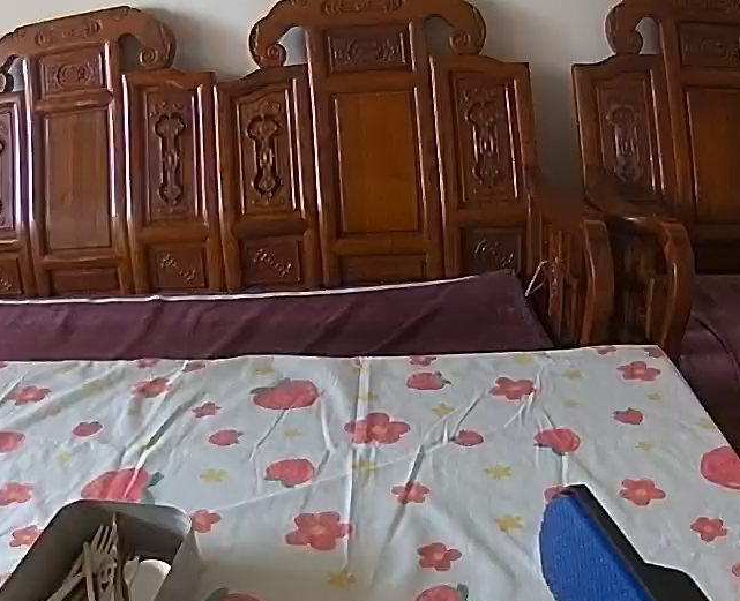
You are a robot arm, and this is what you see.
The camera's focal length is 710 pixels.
Question: Distance of the spot at pixel x=708, y=303 from the lens, in cm?
Answer: 125.4 cm

Question: Can you see whether the spot at pixel x=566, y=426 or the spot at pixel x=240, y=536 is farther from the camera?
Answer: the spot at pixel x=566, y=426

Question: Tell me if the spot at pixel x=442, y=32 is beyond 80 cm from the camera. (Y/N)
Answer: Y

Question: depth of the spot at pixel x=701, y=220
[cm]
Answer: 147.5 cm

